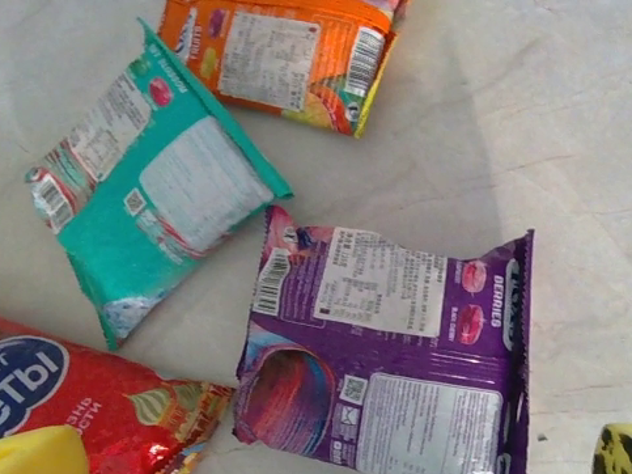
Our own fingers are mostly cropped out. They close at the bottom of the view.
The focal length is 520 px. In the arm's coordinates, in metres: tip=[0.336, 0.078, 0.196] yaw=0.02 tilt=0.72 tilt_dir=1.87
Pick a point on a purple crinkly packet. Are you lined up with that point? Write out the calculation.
Purple crinkly packet: pixel (384, 367)
Where the gripper would land if lowered vertically: (413, 408)
Error right in the picture ≈ -0.013 m
Error up in the picture ≈ 0.019 m
Picture right, in the arm's axes = (cos(yaw), sin(yaw)) = (cos(0.02), sin(0.02)) = (1.000, 0.020)
Picture up, in the arm's axes = (-sin(yaw), cos(yaw)) = (-0.020, 1.000)
Move = error right · picture right + error up · picture up = -0.013 · (1.000, 0.020) + 0.019 · (-0.020, 1.000) = (-0.013, 0.019) m
Goal = tip + move = (0.336, 0.078) + (-0.013, 0.019) = (0.323, 0.097) m
Distance to move = √((-0.013)² + 0.019²) = 0.023 m
Lined up (within 0.02 m)? 0.023 ≥ 0.02, so no
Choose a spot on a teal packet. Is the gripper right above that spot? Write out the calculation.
Teal packet: pixel (157, 177)
Where the gripper would land if lowered vertically: (413, 408)
Error right in the picture ≈ -0.135 m
Error up in the picture ≈ 0.124 m
Picture right, in the arm's axes = (cos(yaw), sin(yaw)) = (cos(0.02), sin(0.02)) = (1.000, 0.020)
Picture up, in the arm's axes = (-sin(yaw), cos(yaw)) = (-0.020, 1.000)
Move = error right · picture right + error up · picture up = -0.135 · (1.000, 0.020) + 0.124 · (-0.020, 1.000) = (-0.137, 0.121) m
Goal = tip + move = (0.336, 0.078) + (-0.137, 0.121) = (0.199, 0.199) m
Distance to move = √((-0.137)² + 0.121²) = 0.183 m
Lined up (within 0.02 m)? 0.183 ≥ 0.02, so no
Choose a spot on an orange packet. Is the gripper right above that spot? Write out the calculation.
Orange packet: pixel (281, 26)
Where the gripper would land if lowered vertically: (413, 408)
Error right in the picture ≈ -0.065 m
Error up in the picture ≈ 0.209 m
Picture right, in the arm's axes = (cos(yaw), sin(yaw)) = (cos(0.02), sin(0.02)) = (1.000, 0.020)
Picture up, in the arm's axes = (-sin(yaw), cos(yaw)) = (-0.020, 1.000)
Move = error right · picture right + error up · picture up = -0.065 · (1.000, 0.020) + 0.209 · (-0.020, 1.000) = (-0.069, 0.208) m
Goal = tip + move = (0.336, 0.078) + (-0.069, 0.208) = (0.267, 0.286) m
Distance to move = √((-0.069)² + 0.208²) = 0.219 m
Lined up (within 0.02 m)? 0.219 ≥ 0.02, so no
